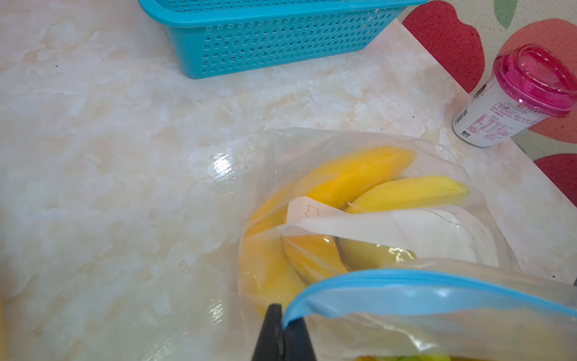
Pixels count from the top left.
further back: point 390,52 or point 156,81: Point 390,52.
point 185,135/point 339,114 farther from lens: Point 339,114.
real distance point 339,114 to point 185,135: 19.4 cm.
